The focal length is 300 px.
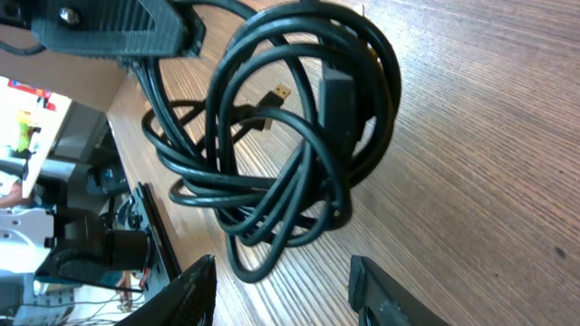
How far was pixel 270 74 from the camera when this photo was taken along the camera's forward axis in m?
0.410

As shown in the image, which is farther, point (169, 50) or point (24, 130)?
point (24, 130)

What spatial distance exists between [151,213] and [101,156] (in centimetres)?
218.9

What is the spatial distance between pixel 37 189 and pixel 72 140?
41.0 cm

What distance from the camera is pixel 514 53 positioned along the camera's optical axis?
228 millimetres

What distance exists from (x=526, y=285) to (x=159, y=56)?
0.262 meters

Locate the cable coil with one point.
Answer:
(290,136)

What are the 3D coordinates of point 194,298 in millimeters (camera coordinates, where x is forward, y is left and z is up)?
(73, 23, -34)

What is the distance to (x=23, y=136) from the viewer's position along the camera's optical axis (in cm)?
180.9

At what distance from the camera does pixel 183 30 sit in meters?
0.125

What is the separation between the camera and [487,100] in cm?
23.3

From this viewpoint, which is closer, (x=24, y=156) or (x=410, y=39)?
(x=410, y=39)

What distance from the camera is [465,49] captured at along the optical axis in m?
0.252

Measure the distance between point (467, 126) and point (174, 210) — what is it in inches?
17.29

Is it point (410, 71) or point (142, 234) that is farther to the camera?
point (142, 234)

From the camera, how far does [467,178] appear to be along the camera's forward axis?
23.1 centimetres

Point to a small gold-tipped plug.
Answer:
(271, 102)

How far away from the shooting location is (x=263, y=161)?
38.2 centimetres

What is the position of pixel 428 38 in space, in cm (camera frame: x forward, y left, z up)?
(27.6, -13.3, 11.7)
